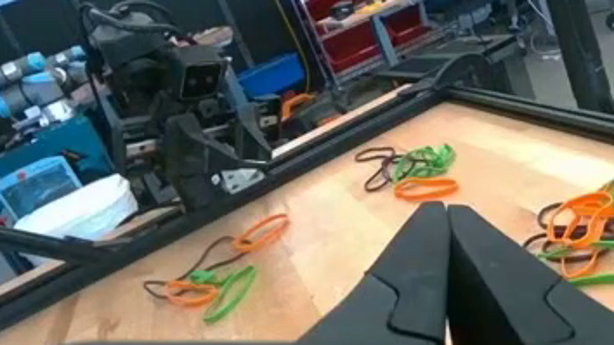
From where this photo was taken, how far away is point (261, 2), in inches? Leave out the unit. 157.2
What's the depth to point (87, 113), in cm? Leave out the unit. 282.2
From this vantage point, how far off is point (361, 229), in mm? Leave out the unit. 560
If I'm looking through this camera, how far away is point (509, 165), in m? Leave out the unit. 0.537
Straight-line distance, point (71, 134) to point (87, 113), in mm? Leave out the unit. 150
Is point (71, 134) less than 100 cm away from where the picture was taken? No.
